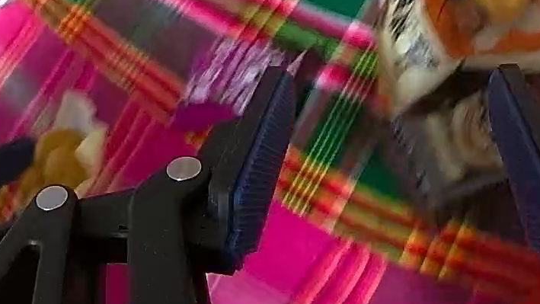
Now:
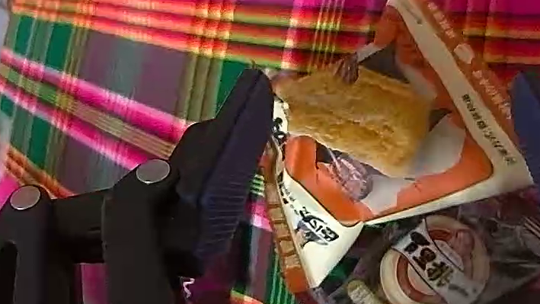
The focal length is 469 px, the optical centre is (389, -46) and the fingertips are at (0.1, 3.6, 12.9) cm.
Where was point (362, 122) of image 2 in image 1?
out of view
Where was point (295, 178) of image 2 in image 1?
[424, 8]
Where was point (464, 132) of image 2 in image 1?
out of view
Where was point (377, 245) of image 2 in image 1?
[458, 92]
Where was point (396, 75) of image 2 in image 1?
out of view
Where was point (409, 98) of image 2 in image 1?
out of view
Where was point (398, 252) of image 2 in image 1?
[469, 103]
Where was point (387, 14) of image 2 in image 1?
out of view
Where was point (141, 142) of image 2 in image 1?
out of view
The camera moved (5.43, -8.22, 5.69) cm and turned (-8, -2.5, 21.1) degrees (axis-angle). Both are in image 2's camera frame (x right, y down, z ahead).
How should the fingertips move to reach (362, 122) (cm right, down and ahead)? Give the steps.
Match in image 1: out of view, so can't triangulate
Depth by eye ≈ 13.3 cm
Right of the camera ≈ -0.8 cm
Down from the camera ≈ 5.0 cm
From the fingertips = (right, down, depth) − fingertips = (-0.8, 5.0, 13.3) − (0.1, 3.6, 12.9) = (-0.9, 1.4, 0.4) cm
Between the fingers? maybe
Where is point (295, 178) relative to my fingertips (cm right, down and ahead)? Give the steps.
Match in image 1: (424, 8)
Lens distortion: too large to triangulate
Depth by eye ≈ 13.5 cm
Right of the camera ≈ -3.0 cm
Down from the camera ≈ 7.1 cm
From the fingertips = (right, down, depth) − fingertips = (-3.0, 7.1, 13.5) − (0.1, 3.6, 12.9) = (-3.1, 3.5, 0.6) cm
Between the fingers? no
